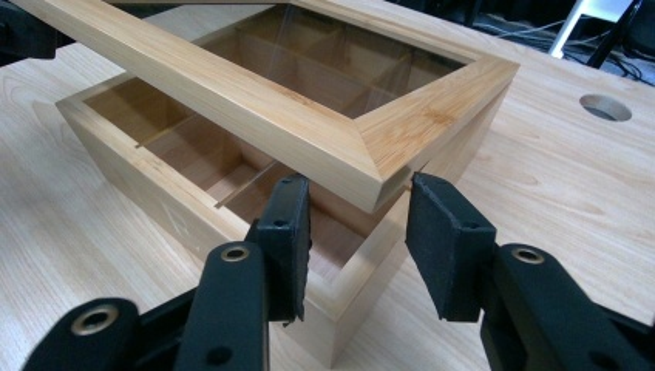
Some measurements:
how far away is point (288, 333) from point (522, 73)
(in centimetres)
around 40.1 centimetres
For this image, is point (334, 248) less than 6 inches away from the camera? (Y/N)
N
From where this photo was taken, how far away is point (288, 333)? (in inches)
around 7.5 inches
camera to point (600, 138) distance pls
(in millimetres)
around 325 millimetres
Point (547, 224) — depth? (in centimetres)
around 25.4 centimetres
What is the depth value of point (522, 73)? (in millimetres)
around 403 millimetres
